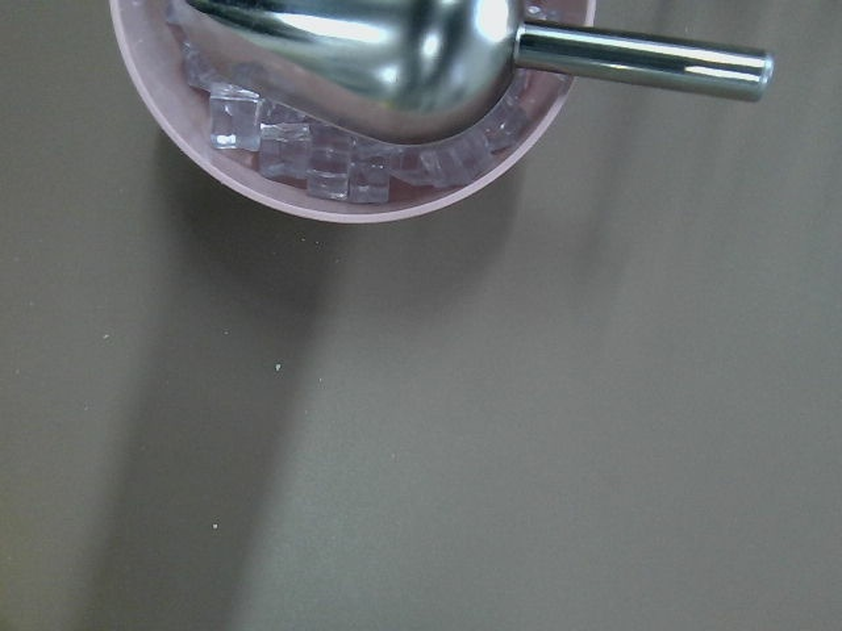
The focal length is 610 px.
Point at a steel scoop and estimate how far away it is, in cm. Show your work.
Location: (383, 53)
Edge pixels: (221, 71), (771, 71)
Apparent size = 771 − 221 = 550 px
Real size ≈ 22.3 cm
Depth = focal length × real size ÷ apparent size = 610 × 22.3 ÷ 550 = 24.7 cm
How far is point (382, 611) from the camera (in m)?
0.352
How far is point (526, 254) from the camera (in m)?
0.346
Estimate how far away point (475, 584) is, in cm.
35.2
